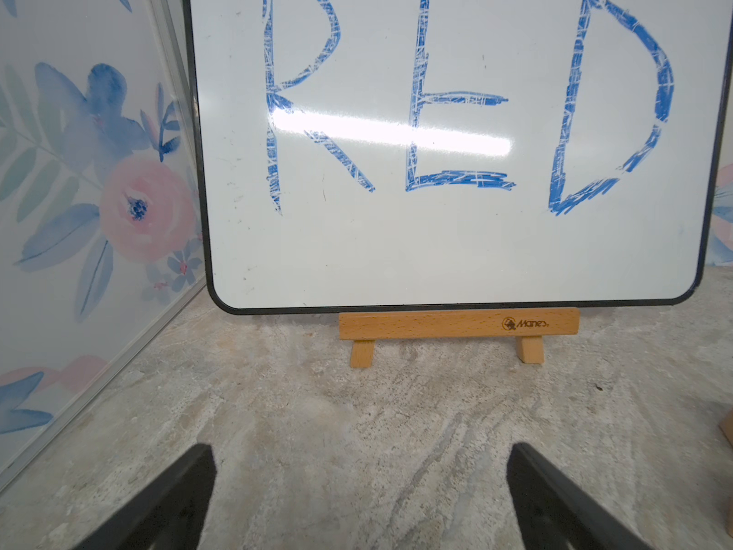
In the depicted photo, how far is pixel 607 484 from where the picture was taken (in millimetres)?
197

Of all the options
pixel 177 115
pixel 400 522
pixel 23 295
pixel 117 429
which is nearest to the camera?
pixel 400 522

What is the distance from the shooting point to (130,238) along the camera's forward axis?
346 mm

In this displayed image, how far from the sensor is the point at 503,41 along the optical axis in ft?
0.756

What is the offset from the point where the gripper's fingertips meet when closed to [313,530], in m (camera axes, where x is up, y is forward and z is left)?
(-0.088, 0.083, 0.030)

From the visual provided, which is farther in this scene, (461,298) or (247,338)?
(247,338)

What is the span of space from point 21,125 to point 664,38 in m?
0.503

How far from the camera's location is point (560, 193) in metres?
0.252

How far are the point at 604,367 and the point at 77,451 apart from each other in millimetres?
428

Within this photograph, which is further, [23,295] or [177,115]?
[177,115]

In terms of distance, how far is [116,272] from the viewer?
33.2 centimetres

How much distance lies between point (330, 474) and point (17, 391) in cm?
26.9

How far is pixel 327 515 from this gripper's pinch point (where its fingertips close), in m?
0.125

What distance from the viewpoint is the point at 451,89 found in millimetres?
235

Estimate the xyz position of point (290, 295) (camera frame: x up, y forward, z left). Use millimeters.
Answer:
(-17, 255, 64)

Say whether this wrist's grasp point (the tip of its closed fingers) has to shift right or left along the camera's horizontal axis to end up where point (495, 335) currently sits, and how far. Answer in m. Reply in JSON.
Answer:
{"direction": "right", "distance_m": 0.103}

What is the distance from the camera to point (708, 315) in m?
0.334

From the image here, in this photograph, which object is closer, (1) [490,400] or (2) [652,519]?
(2) [652,519]

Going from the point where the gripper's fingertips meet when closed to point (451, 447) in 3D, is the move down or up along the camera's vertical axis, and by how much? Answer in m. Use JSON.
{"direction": "down", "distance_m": 0.063}

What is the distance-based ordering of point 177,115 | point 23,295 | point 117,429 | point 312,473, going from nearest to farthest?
1. point 312,473
2. point 117,429
3. point 23,295
4. point 177,115

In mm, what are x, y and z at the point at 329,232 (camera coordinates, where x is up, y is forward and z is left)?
(31, 247, 30)

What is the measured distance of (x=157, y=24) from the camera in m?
0.363

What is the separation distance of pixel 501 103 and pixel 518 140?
29mm

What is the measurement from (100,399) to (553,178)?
1.350 feet

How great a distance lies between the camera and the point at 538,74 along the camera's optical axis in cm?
23.6

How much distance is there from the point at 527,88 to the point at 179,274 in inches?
17.36

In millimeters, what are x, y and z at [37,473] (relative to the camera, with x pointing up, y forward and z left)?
(-127, 204, 225)
